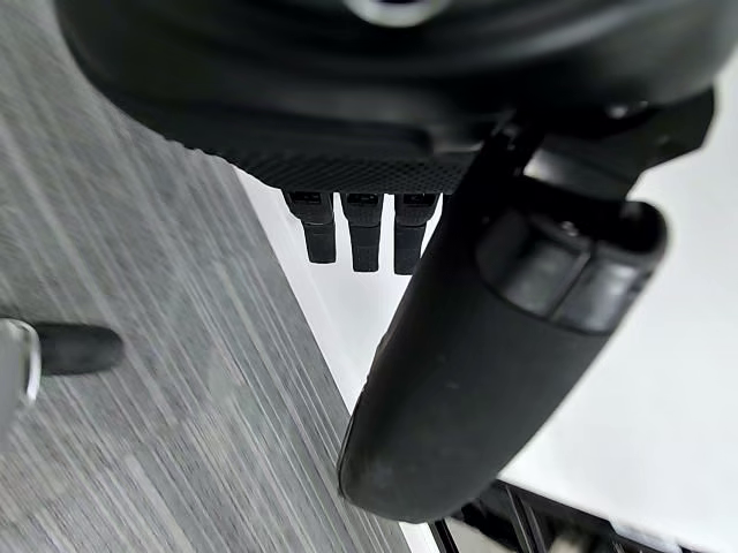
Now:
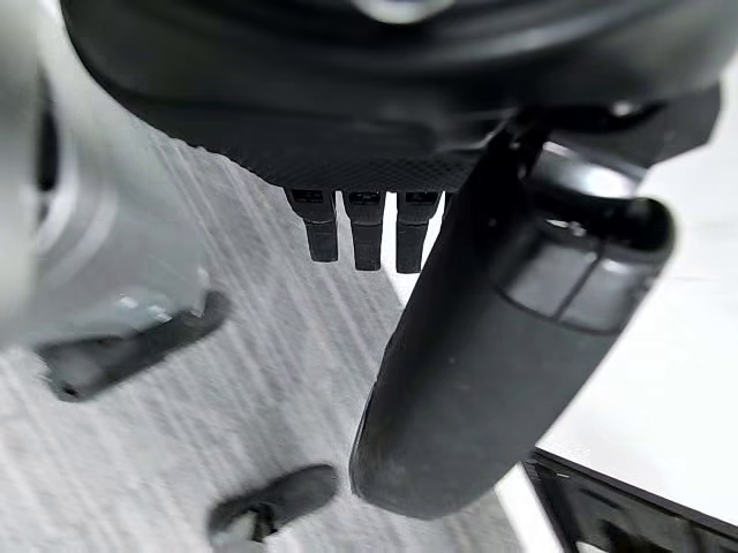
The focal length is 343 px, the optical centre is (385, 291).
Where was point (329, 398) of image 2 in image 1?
[233, 411]
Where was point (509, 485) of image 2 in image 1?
hidden
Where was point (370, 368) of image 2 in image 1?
[276, 384]
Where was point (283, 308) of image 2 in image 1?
[187, 325]
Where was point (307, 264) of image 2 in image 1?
[212, 281]
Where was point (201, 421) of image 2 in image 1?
[91, 444]
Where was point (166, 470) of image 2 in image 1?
[51, 498]
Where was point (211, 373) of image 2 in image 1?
[104, 394]
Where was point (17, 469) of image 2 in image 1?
out of view
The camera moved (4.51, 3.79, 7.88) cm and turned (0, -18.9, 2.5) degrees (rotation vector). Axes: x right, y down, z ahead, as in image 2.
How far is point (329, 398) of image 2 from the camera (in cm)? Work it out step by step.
Match in image 1: (233, 411)
Lens distortion: small
Corrected for the turn = (233, 411) rotated by (0, 18.9, -2.5) degrees = (360, 405)
Parallax in x = 360 - 329 = 31 px
Pixels from centre = 360 - 385 = -25 px
Depth = (focal length * move right - pixels from centre * move ahead) / parallax = (343 * 4.51 - (-25) * 7.88) / 31 = (1546.93 - (-197)) / 31 = 1743.93 / 31 = 56.3 cm
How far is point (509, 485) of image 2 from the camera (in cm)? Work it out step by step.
Match in image 1: hidden, so can't triangulate
Estimated depth ~ 60.3 cm
